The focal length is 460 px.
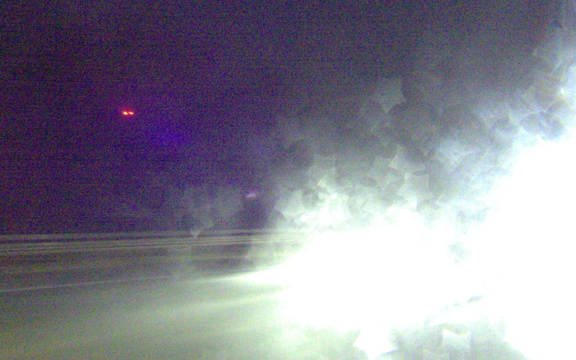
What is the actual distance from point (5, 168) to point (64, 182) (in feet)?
10.7

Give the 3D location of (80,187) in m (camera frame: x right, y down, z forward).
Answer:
(-8.31, 0.30, 18.17)

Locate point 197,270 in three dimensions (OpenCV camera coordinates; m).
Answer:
(-2.39, 2.27, 11.81)

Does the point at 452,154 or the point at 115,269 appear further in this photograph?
the point at 452,154

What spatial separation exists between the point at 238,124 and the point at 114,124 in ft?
24.3

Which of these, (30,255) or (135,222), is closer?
(30,255)

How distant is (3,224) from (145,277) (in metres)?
9.58

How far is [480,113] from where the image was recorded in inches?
1515

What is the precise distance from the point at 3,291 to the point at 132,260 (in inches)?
196

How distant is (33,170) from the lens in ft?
60.5

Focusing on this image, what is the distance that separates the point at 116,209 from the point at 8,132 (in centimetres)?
554

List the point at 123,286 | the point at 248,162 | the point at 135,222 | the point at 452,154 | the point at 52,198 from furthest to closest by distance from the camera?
the point at 452,154 > the point at 248,162 > the point at 135,222 > the point at 52,198 > the point at 123,286

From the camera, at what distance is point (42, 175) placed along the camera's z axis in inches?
703

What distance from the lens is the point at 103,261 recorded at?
1286 centimetres

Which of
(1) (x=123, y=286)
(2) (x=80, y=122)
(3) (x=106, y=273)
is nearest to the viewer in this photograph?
(1) (x=123, y=286)

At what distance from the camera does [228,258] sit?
49.4 ft

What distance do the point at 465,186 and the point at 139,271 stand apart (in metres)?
32.1

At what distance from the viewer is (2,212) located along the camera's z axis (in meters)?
16.9

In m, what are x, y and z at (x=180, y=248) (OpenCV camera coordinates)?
(-4.03, 2.48, 16.93)

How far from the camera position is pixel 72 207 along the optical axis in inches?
718

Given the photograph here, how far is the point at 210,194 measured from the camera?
2380 centimetres

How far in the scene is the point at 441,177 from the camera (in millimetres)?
36678

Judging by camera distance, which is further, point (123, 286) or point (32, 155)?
point (32, 155)
